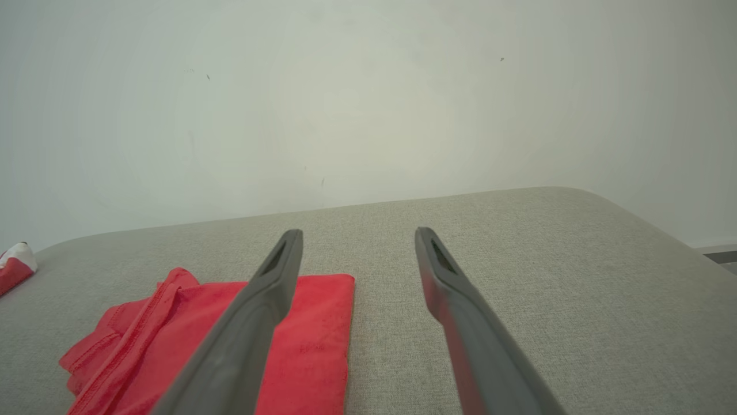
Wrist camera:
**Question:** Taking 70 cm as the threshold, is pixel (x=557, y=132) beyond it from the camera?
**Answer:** no

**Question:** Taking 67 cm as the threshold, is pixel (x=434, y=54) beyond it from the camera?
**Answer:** no

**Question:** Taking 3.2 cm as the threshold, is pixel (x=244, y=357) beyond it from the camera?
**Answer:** yes

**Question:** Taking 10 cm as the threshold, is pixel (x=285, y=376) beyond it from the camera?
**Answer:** yes

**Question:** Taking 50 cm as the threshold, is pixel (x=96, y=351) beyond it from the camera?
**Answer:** no

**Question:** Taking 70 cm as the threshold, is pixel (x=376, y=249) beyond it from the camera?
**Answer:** no

